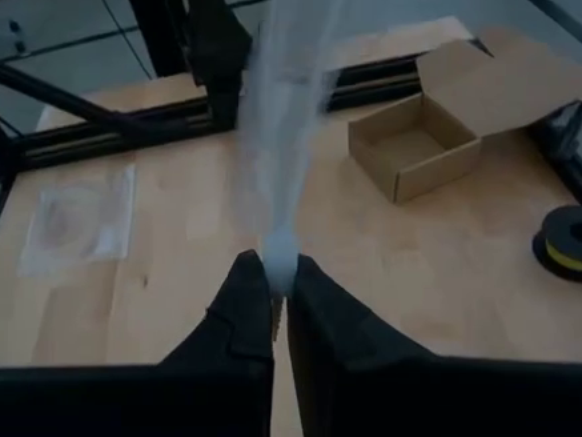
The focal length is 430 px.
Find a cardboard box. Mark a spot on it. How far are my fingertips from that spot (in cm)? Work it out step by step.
Where the fingertips would meet: at (273, 272), depth ≈ 10.9 cm
Cardboard box: at (489, 92), depth ≈ 49.3 cm
Forward = object depth − fingertip depth = 49.3 − 10.9 = 38.4 cm
Right of the fingertips ≈ 28.6 cm
Down from the fingertips ≈ -14.1 cm
Straight-line distance = √(forward² + right² + down²) = √(38.4² + 28.6² + (-14.1)²) = 49.9 cm
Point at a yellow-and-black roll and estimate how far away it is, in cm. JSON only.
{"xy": [572, 249], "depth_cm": 38.7}
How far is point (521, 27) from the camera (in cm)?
178.2
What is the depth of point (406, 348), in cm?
6.0
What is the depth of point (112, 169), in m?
0.64
